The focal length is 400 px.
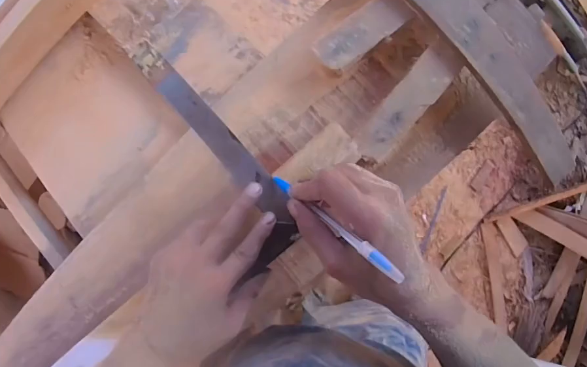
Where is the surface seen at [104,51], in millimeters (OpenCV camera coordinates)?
(-259, -197, 507)

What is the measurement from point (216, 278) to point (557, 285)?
4.236 feet

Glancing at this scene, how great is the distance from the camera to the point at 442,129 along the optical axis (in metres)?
0.436

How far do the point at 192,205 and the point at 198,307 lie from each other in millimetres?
160

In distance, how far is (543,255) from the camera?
46.37 inches

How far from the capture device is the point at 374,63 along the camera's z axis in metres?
0.439

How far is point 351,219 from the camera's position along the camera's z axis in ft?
0.941

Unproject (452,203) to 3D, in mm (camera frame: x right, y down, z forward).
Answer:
(534, 55, 1264)

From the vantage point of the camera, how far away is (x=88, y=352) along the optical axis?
0.381 m

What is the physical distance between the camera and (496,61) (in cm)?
37.9

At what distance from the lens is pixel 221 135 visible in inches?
14.22

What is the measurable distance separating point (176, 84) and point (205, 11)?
0.160 meters

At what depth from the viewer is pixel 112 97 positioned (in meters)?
0.510

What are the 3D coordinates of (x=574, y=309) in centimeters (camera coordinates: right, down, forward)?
(104.0, 39.7, 113.3)

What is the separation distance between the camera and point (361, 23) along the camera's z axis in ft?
1.321
